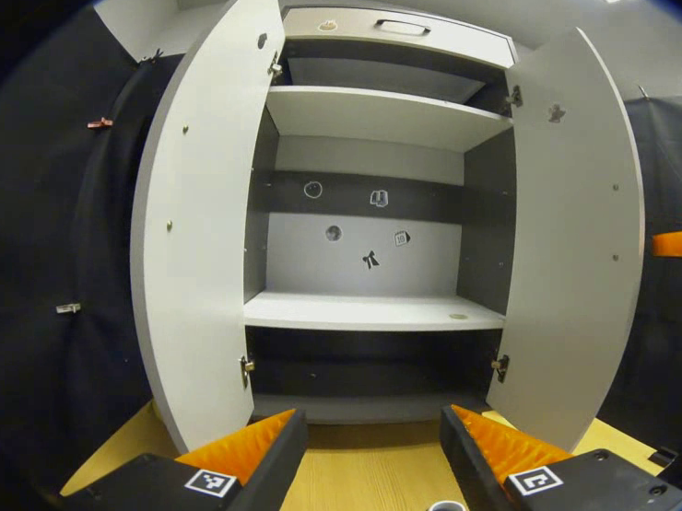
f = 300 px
Roughly how far is the table seen at (355, 490) from pixel (189, 338) in the actual scene?
About 42.9 cm
Roughly how far is pixel (603, 351) from the cabinet seen at (373, 214) in the actual scene?
About 61.4 cm
Roughly how far is pixel (382, 391) from pixel (582, 331) in the actual scene?
About 49.3 cm
Roughly how far is pixel (194, 257) from pixel (590, 394) in the actual scene?
About 51.8 cm
What is the distance between the camera and the table seen at (355, 490)?
About 36.5 cm
I'd like the distance from the camera to pixel (603, 351).
About 24.0 cm
